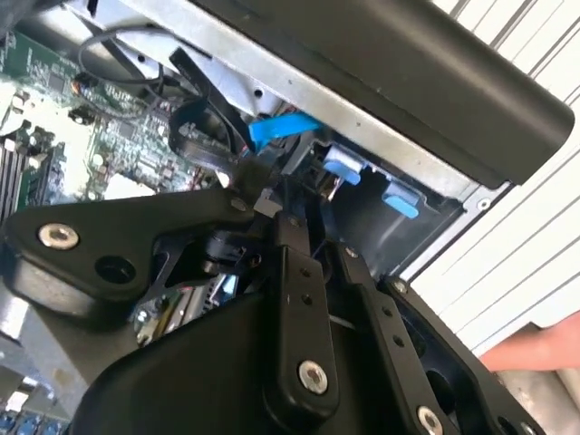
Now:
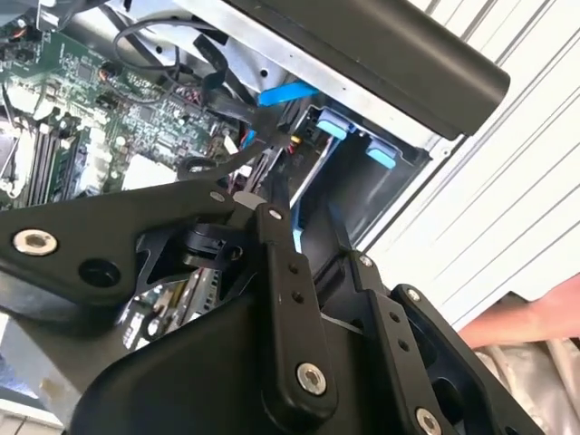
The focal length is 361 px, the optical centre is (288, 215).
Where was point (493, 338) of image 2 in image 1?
[506, 364]
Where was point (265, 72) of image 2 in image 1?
[259, 93]
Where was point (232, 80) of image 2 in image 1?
[219, 100]
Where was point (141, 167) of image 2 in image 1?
[122, 187]
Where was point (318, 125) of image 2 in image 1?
[325, 166]
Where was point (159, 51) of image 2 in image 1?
[142, 60]
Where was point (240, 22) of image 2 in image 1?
[226, 37]
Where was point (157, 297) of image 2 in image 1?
[141, 326]
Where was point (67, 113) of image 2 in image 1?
[38, 128]
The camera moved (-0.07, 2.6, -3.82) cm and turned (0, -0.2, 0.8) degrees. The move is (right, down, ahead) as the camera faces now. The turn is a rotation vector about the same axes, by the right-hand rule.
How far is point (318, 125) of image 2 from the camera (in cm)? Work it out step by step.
Match in image 1: (325, 166)
Lens distortion: small
Corrected for the turn = (325, 166) rotated by (0, 0.2, -0.8) degrees = (326, 165)
Shift in y = 165 − 125 = 40 px
Pixels from centre = 165 − 215 = -50 px
Depth = (focal length × move down − pixels from centre × move ahead) / shift = (361 × 2.6 − (-50) × (-3.82)) / 40 = (938.6 − 191) / 40 = 747.6 / 40 = 18.7 cm
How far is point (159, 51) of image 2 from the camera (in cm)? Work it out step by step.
Match in image 1: (142, 60)
Lens distortion: small
Corrected for the turn = (142, 60) rotated by (0, 0.2, -0.8) degrees = (141, 62)
Shift in x = 141 − 159 = -18 px
Pixels from centre = 141 − 288 = -147 px
Depth = (focal length × move right − pixels from centre × move ahead) / shift = (361 × (-0.07) − (-147) × (-3.82)) / (-18) = (-25.27 − 561.54) / (-18) = -586.81 / (-18) = 32.6 cm
